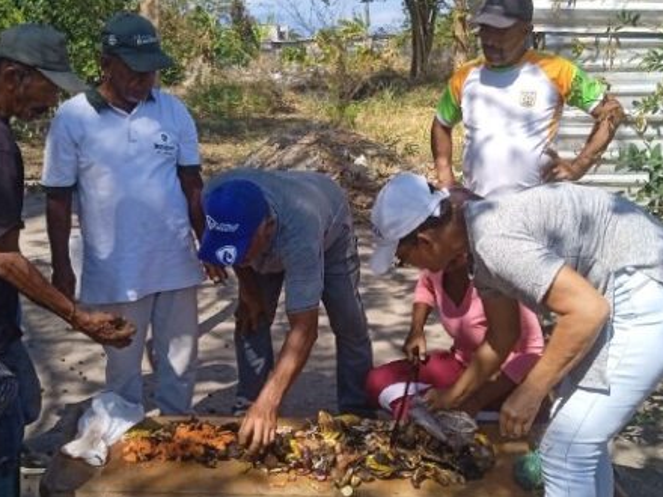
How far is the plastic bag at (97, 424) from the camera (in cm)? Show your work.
Edge pixels: (124, 398), (85, 462)
Physical span ~ 29.0 cm
Apparent span = sqrt((124 - 85)**2 + (462 - 398)**2) = 75 px
Focal length ~ 1020 px
Depth = focal length * physical span / apparent span = 1020 * 29.0 / 75 = 394.4 cm
